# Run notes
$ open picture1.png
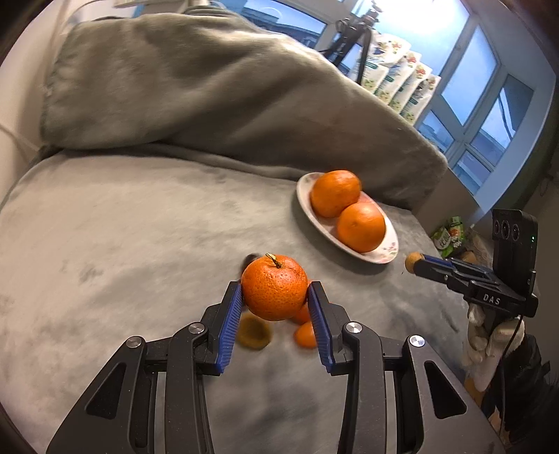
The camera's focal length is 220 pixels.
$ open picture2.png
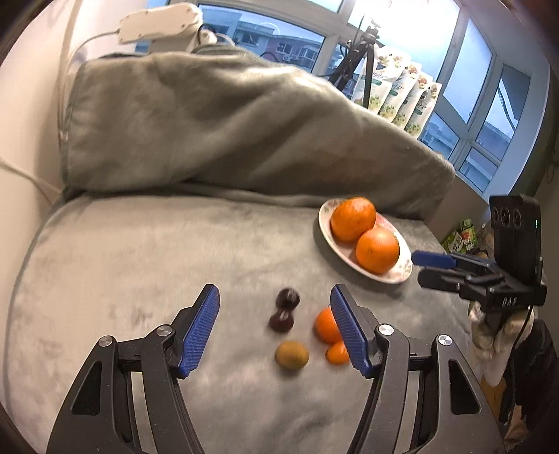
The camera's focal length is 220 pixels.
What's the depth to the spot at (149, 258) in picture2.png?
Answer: 20.3 cm.
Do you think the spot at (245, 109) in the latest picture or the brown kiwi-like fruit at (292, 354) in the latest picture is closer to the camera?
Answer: The brown kiwi-like fruit at (292, 354) in the latest picture.
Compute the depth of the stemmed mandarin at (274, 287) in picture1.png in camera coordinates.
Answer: 11.0 cm.
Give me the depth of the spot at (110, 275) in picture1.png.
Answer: 13.4 cm.
